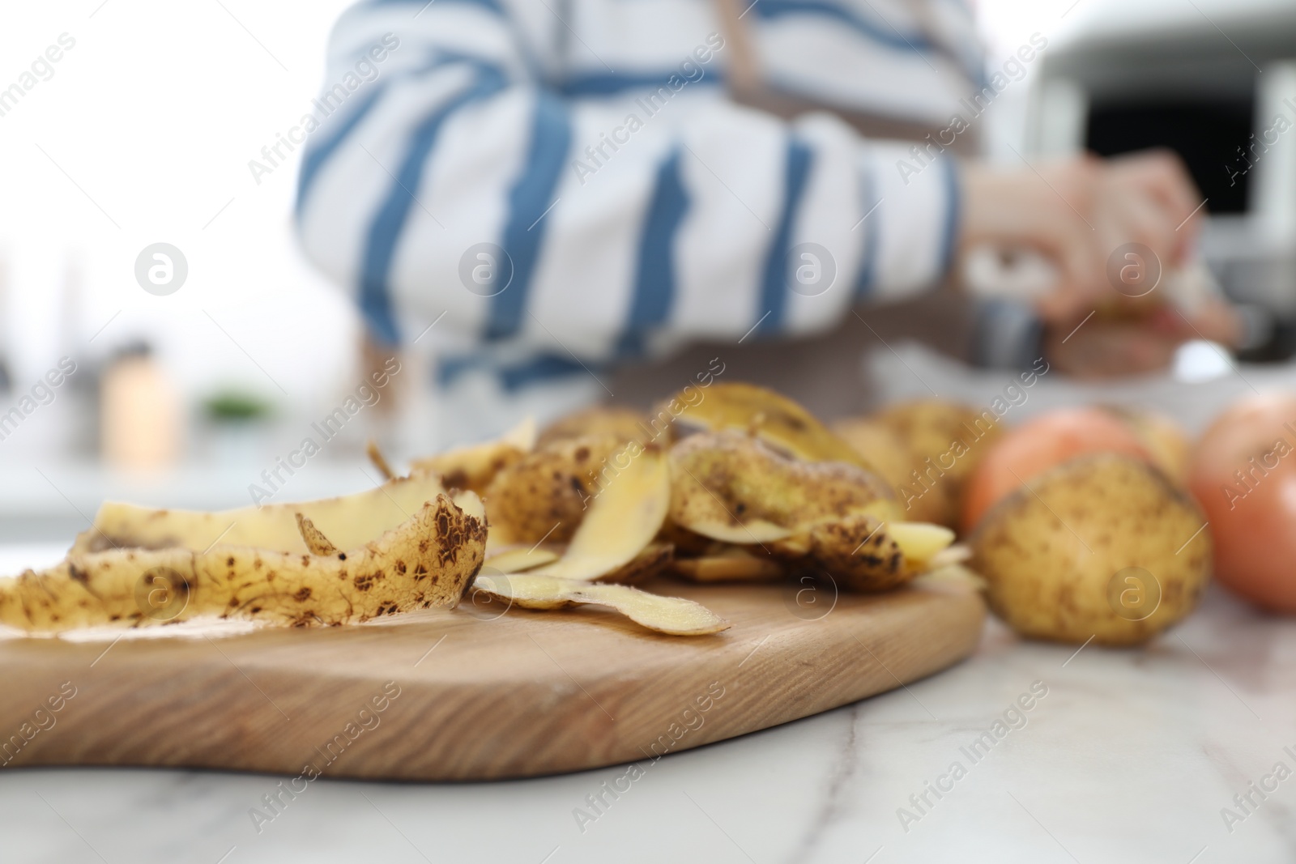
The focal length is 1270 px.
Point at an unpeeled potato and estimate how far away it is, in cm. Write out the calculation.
Location: (1095, 552)
Edge pixels: (971, 565), (1209, 542)
Apparent span = √((1209 - 971)² + (565 - 542)²) = 239 px
Real span ≈ 6.6 cm
Distance from the camera = focal length · real span / apparent span = 1270 · 6.6 / 239 = 35.1 cm
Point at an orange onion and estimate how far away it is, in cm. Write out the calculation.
Location: (1045, 453)
Edge pixels: (965, 494), (1120, 419)
Apparent span = √((1120 - 965)² + (494 - 419)²) = 172 px
Real span ≈ 5.7 cm
Distance from the camera = focal length · real span / apparent span = 1270 · 5.7 / 172 = 42.1 cm
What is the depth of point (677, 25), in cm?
60.0
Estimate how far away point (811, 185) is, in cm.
54.7
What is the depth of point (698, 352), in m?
0.61
